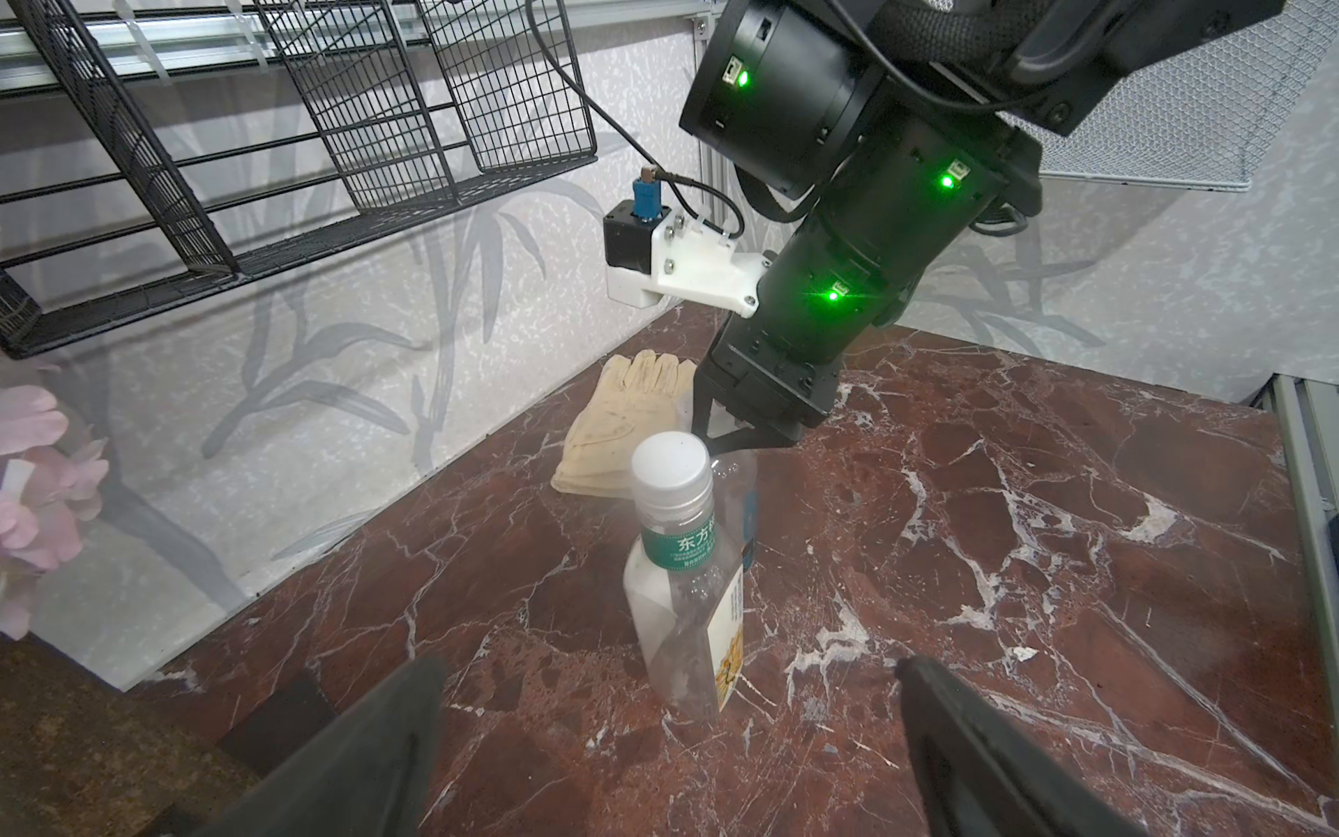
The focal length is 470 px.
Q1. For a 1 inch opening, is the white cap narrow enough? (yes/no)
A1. No

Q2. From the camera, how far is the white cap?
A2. Seen from the camera, the white cap lies at a depth of 8.7 inches.

